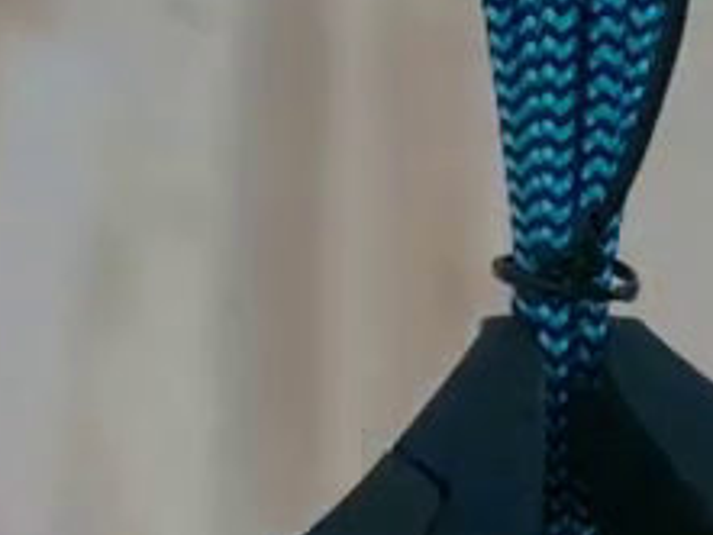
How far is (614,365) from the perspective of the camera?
92 millimetres

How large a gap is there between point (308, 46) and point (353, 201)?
0.060 metres

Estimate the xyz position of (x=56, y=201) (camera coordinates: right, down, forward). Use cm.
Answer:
(-9.7, -2.2, 35.4)

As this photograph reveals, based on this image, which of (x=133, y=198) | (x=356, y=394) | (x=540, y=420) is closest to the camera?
(x=540, y=420)

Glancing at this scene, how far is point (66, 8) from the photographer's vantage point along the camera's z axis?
0.380 meters

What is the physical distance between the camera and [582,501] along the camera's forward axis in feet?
0.315

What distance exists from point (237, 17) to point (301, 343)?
119mm

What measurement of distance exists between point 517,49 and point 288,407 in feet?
0.759

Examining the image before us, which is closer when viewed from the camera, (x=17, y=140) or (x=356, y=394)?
(x=356, y=394)

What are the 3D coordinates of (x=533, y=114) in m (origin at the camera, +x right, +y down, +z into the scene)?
(0.016, -0.013, 0.090)

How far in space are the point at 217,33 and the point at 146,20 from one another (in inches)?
1.10

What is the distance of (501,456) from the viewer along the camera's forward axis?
75 millimetres

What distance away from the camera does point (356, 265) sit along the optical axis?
1.047ft

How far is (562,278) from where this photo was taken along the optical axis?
0.306 ft

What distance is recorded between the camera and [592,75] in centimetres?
8.8

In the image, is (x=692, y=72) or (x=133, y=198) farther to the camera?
(x=133, y=198)

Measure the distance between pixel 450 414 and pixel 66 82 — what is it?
1.030ft

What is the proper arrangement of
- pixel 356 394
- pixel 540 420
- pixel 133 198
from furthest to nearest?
pixel 133 198 > pixel 356 394 > pixel 540 420

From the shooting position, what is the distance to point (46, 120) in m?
0.366

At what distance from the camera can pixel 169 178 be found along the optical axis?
13.63 inches

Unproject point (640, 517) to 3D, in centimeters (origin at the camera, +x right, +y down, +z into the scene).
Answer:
(2.2, 1.9, 7.9)

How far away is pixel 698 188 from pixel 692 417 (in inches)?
9.20
